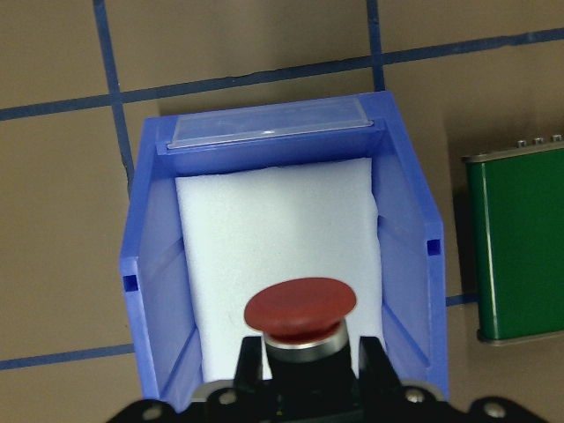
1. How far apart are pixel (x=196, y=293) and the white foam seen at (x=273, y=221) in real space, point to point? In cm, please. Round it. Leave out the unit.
9
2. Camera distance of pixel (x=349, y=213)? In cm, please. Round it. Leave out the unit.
34
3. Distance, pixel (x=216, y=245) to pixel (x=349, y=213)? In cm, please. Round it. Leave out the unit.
11
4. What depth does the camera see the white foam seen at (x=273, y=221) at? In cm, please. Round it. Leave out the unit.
34
